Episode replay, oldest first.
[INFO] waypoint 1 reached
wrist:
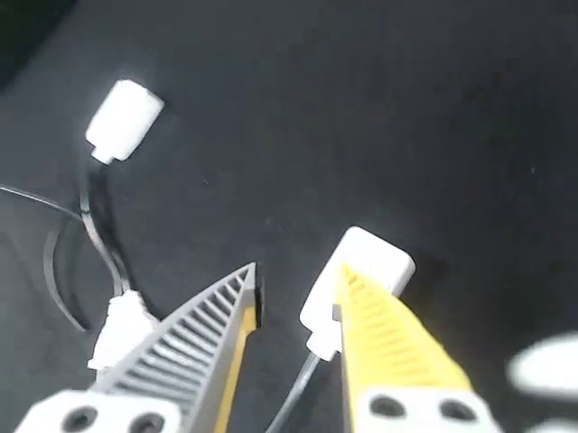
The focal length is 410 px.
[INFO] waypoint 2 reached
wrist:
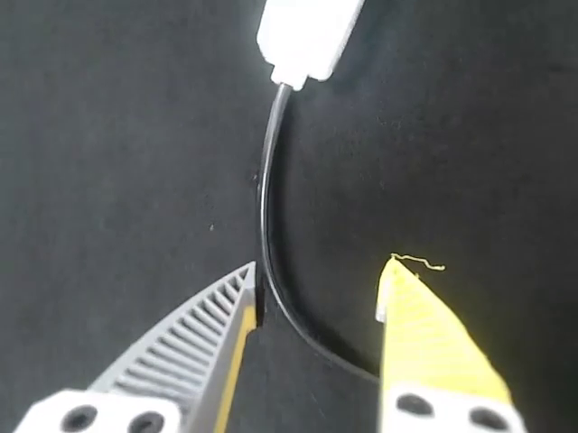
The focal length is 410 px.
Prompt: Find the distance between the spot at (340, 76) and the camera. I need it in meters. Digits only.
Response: 0.158

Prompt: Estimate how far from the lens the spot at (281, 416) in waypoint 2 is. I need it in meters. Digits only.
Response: 0.154

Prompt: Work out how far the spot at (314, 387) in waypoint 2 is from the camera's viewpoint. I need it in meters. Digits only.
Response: 0.154

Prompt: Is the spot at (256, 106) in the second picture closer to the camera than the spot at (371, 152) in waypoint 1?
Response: yes

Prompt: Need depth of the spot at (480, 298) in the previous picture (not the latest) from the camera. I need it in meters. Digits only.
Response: 0.168

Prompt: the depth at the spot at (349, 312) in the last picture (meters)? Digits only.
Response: 0.154

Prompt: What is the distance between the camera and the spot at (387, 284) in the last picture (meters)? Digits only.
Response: 0.122

